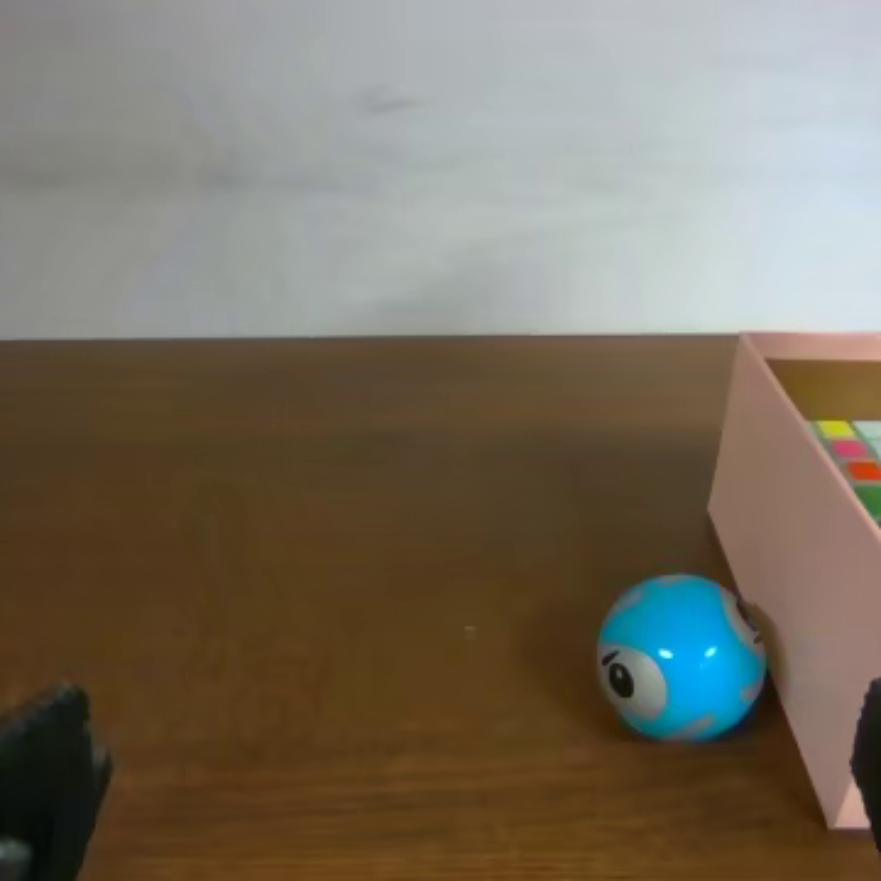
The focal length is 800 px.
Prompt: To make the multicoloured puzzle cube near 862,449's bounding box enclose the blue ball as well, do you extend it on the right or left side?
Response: left

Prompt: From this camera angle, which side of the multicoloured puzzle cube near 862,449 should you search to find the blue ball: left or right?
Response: left

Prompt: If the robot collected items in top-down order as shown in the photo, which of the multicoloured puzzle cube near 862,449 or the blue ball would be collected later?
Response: the blue ball

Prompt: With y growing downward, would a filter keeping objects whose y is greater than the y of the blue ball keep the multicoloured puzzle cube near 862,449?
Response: no

